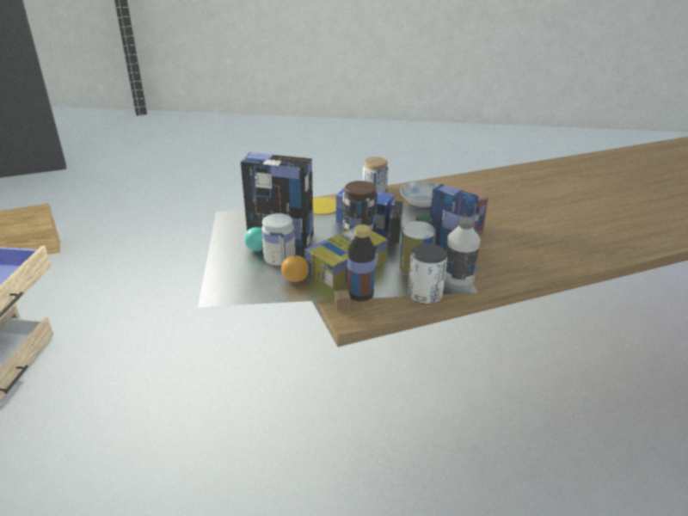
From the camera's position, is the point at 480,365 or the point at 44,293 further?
the point at 44,293

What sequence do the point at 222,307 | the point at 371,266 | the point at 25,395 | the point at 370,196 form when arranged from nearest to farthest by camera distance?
the point at 371,266
the point at 370,196
the point at 25,395
the point at 222,307

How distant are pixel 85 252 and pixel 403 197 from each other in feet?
5.441

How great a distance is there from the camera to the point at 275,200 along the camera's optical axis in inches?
54.47

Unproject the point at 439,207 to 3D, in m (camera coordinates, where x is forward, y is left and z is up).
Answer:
(1.341, -0.218, 0.115)

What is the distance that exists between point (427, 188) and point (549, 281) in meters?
0.491

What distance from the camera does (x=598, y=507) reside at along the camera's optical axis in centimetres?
154.8

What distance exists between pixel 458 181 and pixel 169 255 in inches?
55.32

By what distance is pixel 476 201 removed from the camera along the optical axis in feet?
4.291

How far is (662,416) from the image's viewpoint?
1.817 meters

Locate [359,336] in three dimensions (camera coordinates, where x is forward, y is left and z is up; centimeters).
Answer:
(116.8, -3.2, -15.7)

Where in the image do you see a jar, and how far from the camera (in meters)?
[359, 205], 1.382 meters

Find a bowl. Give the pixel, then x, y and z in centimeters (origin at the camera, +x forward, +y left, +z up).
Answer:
(418, 193), at (167.0, -21.2, 18.5)

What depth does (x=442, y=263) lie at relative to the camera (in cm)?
118.8

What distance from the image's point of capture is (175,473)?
64.13 inches

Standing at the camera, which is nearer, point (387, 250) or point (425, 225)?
point (425, 225)

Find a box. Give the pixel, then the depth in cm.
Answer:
(279,192), 136.9 cm

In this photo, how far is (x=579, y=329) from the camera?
217.3 centimetres

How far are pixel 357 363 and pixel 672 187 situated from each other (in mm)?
1123

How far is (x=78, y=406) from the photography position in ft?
6.023
